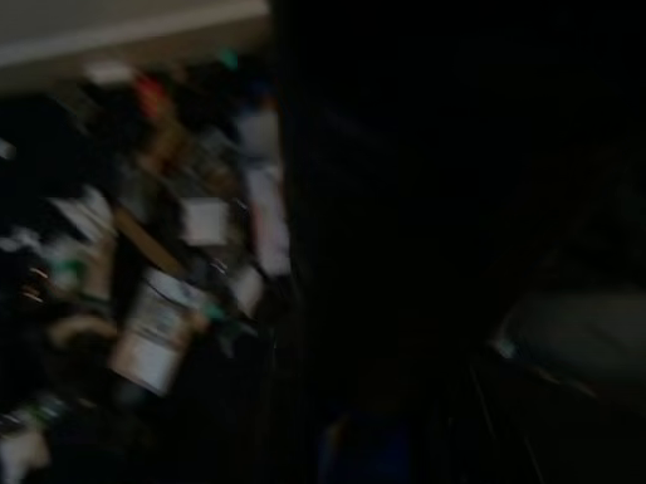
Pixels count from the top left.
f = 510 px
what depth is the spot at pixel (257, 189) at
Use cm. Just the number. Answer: 75.9
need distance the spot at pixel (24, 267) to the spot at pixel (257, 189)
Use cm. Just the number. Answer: 38.3
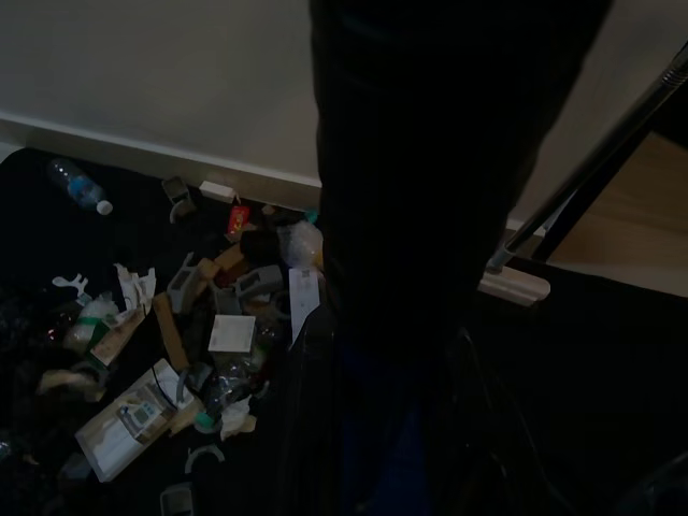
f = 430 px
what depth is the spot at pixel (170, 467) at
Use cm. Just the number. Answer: 62.6
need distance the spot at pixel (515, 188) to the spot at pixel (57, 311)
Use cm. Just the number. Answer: 82.3
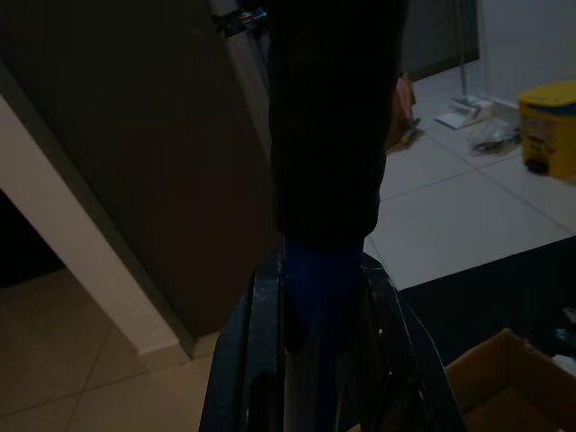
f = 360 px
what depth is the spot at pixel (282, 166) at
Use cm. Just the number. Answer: 6.8
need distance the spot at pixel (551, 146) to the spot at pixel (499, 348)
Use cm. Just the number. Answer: 81.4
